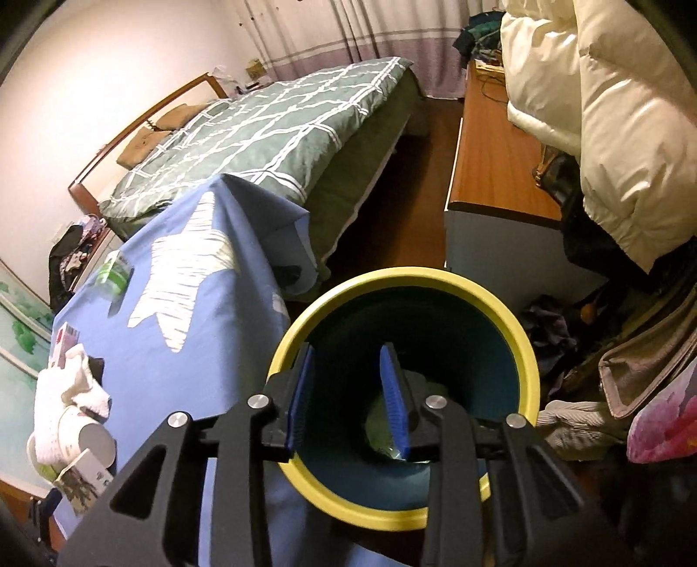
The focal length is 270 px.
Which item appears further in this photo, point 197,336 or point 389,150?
point 389,150

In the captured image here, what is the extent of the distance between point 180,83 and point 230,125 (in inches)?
61.41

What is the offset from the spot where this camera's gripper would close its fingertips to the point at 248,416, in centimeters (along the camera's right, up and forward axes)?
(-2.9, -0.2, -6.1)

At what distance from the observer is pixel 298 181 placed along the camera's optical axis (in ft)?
2.29

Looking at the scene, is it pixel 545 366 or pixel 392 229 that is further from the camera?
pixel 392 229

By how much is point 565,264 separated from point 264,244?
61.4 cm

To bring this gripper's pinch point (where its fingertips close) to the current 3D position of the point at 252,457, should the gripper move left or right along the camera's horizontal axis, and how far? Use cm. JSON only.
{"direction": "left", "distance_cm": 2.4}

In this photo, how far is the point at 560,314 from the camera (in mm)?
486

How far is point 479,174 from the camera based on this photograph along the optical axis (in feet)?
1.59

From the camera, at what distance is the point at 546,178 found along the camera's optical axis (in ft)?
1.27

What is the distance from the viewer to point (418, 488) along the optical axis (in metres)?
0.18

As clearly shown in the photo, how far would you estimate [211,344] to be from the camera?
0.21 metres

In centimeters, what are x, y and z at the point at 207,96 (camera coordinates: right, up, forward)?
(-149.4, 203.8, 206.6)

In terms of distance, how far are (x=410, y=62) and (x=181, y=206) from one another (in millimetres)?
1984

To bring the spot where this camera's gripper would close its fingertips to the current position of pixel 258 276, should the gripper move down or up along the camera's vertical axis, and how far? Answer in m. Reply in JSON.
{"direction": "up", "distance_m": 0.049}

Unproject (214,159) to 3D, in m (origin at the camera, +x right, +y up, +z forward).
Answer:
(-0.591, 0.567, 1.005)

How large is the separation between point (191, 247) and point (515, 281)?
0.64 m

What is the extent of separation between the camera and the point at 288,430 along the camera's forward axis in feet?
0.23

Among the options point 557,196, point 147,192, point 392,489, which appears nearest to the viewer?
point 392,489

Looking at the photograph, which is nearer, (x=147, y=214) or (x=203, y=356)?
(x=203, y=356)

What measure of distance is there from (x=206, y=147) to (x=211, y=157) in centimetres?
27.6

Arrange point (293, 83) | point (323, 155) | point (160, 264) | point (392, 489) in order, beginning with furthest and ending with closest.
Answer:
point (293, 83), point (323, 155), point (160, 264), point (392, 489)

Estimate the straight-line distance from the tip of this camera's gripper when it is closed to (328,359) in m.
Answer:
0.16

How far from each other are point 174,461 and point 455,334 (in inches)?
10.48

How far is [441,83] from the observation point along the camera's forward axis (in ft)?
6.22

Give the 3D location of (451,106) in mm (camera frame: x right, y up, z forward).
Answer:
(999, 1688, 1965)

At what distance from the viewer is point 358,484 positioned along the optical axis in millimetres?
193
